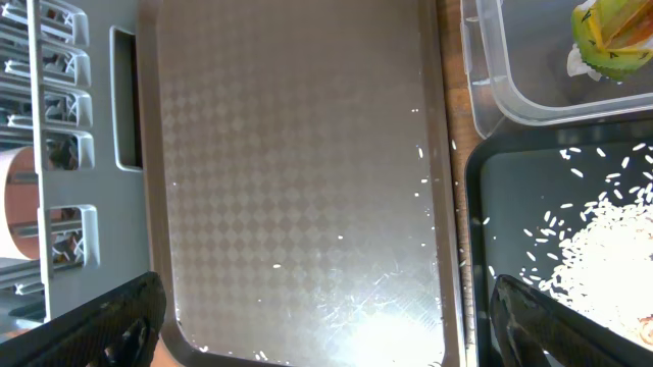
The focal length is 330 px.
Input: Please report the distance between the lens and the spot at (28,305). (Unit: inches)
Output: 14.2 inches
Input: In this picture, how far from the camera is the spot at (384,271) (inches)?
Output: 10.2 inches
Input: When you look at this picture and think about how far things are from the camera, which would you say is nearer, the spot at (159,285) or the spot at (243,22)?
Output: The spot at (159,285)
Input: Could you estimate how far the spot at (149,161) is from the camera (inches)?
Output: 14.0 inches
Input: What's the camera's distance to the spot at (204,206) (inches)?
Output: 13.1 inches
